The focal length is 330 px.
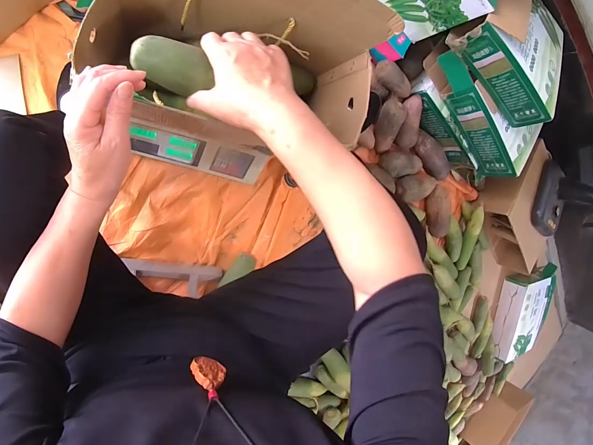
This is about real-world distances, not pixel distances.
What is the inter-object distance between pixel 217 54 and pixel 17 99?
1.936 ft

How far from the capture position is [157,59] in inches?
11.44

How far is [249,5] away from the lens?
374mm

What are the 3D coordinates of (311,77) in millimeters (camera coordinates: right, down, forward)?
(34, -251, 543)

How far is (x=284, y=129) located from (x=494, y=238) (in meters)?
1.162

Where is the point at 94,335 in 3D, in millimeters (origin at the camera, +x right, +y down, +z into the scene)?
(-242, 150, 337)

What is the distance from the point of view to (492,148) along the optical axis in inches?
28.90

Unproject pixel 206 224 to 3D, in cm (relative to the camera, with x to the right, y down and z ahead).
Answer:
(-19.9, 0.5, 71.8)

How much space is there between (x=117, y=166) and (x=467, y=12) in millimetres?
693

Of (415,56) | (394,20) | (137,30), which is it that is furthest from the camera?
(415,56)

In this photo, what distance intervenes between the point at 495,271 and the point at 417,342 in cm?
121.4

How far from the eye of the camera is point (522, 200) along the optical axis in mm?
900

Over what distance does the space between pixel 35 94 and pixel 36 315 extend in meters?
0.574

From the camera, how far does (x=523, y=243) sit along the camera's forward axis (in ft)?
3.105

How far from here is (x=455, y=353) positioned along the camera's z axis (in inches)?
41.50

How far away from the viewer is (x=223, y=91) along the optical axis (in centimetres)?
28.4

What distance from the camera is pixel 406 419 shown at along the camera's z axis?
208mm

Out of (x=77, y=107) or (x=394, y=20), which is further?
(x=394, y=20)

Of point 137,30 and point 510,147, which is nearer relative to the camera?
point 137,30

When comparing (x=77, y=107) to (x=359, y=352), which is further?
(x=359, y=352)

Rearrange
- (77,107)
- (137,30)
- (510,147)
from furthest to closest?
(510,147), (137,30), (77,107)

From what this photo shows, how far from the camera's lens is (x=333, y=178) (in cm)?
27.5

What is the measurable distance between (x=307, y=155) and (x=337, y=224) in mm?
64
